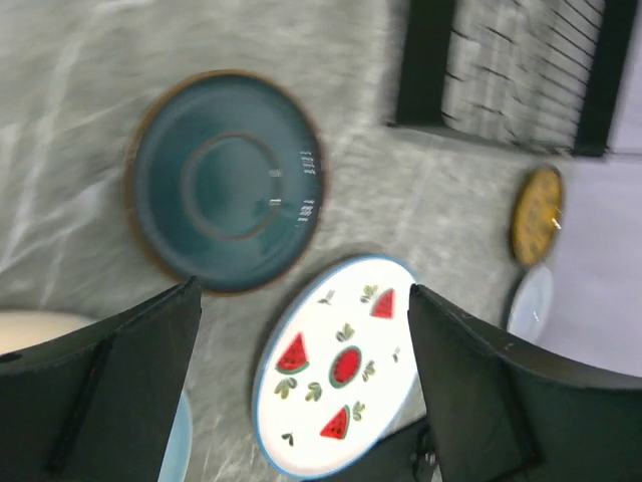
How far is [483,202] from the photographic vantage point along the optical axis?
1.555 ft

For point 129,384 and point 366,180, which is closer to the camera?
point 129,384

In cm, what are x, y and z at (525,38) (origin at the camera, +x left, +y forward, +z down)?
(-23.6, 44.5, -23.5)

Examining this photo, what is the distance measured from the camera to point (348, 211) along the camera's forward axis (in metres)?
0.332

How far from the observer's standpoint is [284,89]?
0.879ft

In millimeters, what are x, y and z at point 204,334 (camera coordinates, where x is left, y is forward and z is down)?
(79, 269, 63)

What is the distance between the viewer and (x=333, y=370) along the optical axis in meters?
0.352

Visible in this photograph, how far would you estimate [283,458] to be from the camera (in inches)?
12.78

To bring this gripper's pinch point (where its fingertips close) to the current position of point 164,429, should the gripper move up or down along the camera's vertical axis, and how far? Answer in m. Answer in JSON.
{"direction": "down", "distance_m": 0.037}

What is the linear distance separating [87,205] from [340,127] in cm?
18.6

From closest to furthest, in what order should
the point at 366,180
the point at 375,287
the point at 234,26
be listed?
the point at 234,26 < the point at 366,180 < the point at 375,287

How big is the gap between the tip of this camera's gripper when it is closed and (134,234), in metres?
0.118

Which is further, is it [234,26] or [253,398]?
[253,398]

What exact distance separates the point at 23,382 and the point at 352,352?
323 millimetres

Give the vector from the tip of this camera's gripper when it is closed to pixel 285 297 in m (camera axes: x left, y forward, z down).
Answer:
(0.021, 0.159, 0.025)

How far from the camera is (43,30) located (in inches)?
7.13

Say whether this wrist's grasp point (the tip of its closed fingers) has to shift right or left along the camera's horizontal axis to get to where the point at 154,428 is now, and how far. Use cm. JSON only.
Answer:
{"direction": "left", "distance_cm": 4.0}

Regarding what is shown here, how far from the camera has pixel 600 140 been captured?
540 mm

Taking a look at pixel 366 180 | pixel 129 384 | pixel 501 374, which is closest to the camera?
pixel 501 374

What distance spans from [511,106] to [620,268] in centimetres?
38.1

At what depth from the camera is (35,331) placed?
7.64 inches

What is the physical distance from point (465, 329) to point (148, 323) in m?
0.082

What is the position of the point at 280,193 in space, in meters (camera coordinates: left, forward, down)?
(0.028, 0.279, -0.036)

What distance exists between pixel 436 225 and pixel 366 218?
11.1 centimetres

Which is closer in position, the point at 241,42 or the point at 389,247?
the point at 241,42

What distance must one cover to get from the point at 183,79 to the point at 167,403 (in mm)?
181

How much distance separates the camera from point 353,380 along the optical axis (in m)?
0.374
